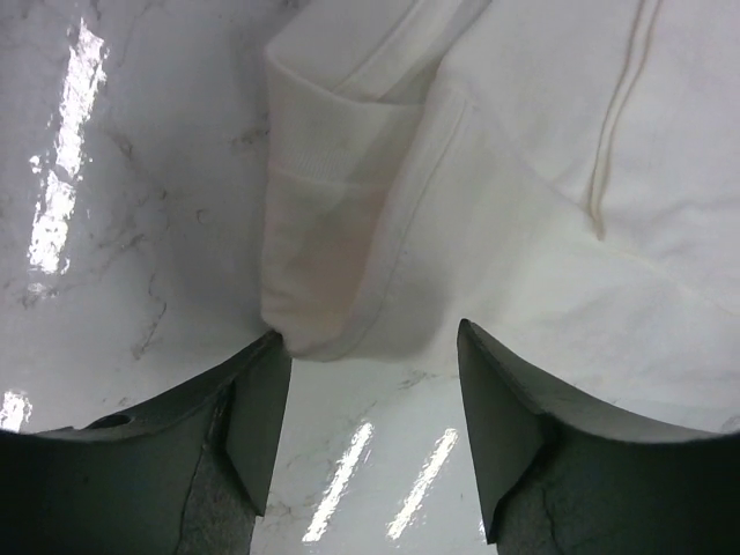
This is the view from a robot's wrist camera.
Could you tell me how far apart the point at <572, 63> and the point at <160, 133> really are? Answer in cm. Number only. Answer: 12.8
what's the real distance the point at <663, 417> to the point at <553, 176>
Answer in cm. Number only. Answer: 19.8
How far into the scene is the point at <160, 133>, counting from the camera? Answer in cm. Number only. Answer: 11.3
What's the depth of the point at <553, 176> in this frame? Answer in cm. Number only. Answer: 15.9
